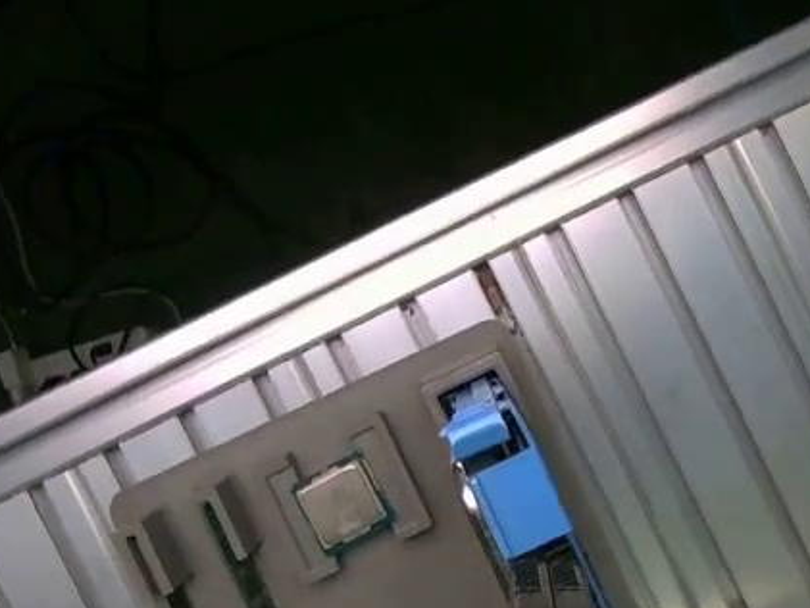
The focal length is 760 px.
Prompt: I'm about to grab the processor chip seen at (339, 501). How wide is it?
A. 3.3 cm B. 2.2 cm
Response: A.

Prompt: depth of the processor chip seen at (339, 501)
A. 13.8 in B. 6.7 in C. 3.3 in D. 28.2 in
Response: A.

